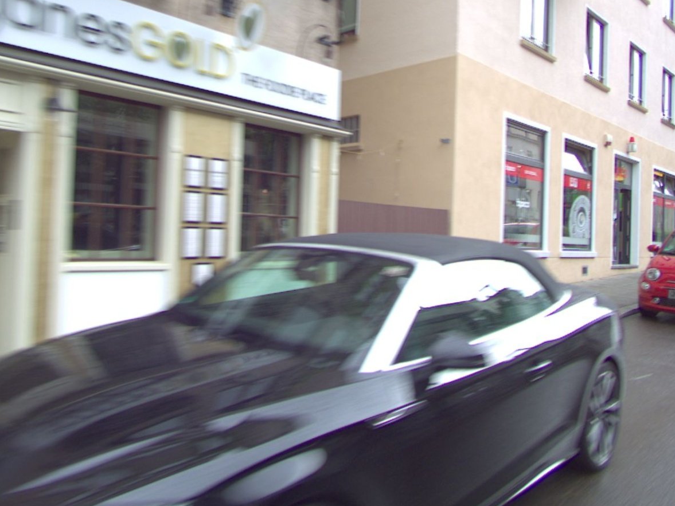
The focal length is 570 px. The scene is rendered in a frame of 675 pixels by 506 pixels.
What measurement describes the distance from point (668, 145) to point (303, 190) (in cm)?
1566

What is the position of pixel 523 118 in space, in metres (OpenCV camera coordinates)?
(3.49, -2.50, 11.42)

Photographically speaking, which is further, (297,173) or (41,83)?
(297,173)

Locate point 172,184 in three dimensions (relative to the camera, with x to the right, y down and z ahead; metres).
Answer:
(-1.65, -0.65, 5.51)

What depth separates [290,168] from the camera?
737 centimetres

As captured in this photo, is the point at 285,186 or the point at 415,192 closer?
the point at 285,186

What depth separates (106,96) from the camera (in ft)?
16.7

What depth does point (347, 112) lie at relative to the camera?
11.1 m

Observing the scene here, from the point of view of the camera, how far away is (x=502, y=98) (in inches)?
425

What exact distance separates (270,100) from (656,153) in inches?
589

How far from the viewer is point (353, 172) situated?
36.4ft

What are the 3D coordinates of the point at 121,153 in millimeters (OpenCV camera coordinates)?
(-2120, -939, 5309)

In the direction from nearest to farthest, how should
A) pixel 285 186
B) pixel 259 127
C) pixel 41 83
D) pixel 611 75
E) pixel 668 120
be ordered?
pixel 41 83 < pixel 259 127 < pixel 285 186 < pixel 611 75 < pixel 668 120

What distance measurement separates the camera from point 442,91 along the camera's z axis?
32.2 feet

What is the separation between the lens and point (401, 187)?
10.4m

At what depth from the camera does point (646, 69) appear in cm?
1731

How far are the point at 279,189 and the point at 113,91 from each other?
243 centimetres

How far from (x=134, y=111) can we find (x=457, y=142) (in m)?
5.41

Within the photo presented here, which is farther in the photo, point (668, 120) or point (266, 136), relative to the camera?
point (668, 120)

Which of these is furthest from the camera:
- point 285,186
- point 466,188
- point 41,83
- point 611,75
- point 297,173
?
point 611,75

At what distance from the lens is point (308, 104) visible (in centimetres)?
689

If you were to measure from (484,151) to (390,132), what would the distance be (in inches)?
64.1

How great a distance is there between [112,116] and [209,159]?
6.35ft
